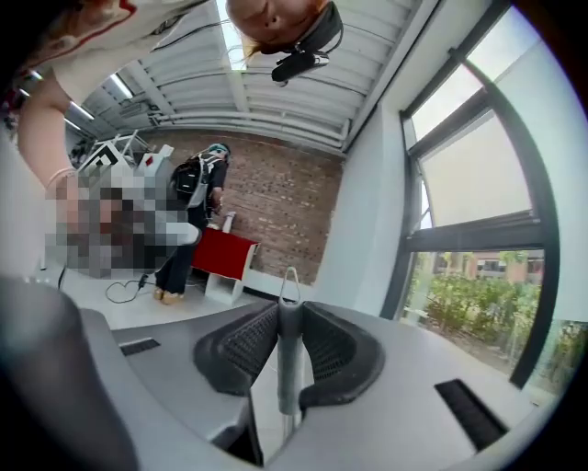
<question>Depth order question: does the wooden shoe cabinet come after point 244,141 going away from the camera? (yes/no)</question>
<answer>I don't see any wooden shoe cabinet in this image.</answer>
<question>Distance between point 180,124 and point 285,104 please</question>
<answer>2.21 m.</answer>
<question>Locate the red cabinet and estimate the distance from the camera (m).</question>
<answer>225,257, 1.33 m</answer>
